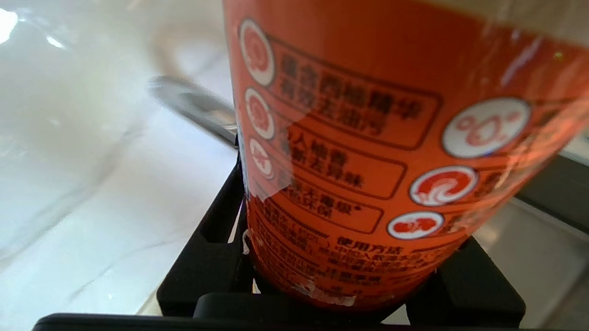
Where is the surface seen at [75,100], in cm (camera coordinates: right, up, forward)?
(-27.1, 8.5, 36.6)

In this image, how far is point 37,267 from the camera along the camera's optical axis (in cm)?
43.2

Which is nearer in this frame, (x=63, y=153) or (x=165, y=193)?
(x=63, y=153)

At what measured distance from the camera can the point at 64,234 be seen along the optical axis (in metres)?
0.43

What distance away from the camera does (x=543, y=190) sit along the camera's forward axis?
1.615 feet

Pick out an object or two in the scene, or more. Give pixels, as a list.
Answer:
- orange bottle (368,152)

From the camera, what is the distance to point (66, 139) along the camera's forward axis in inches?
14.91

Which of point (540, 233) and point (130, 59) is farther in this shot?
point (540, 233)

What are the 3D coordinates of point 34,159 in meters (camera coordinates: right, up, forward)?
(-0.324, 0.012, 0.368)

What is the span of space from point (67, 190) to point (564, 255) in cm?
79.2

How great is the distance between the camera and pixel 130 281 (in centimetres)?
54.5

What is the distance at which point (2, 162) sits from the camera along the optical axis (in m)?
0.35

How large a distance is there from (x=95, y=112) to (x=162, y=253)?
11.46 inches

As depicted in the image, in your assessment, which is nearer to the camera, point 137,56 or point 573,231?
point 137,56

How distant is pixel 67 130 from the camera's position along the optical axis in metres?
0.38

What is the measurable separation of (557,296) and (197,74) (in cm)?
68.4

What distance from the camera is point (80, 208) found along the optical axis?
1.407 feet

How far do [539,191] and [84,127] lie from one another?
0.70 m
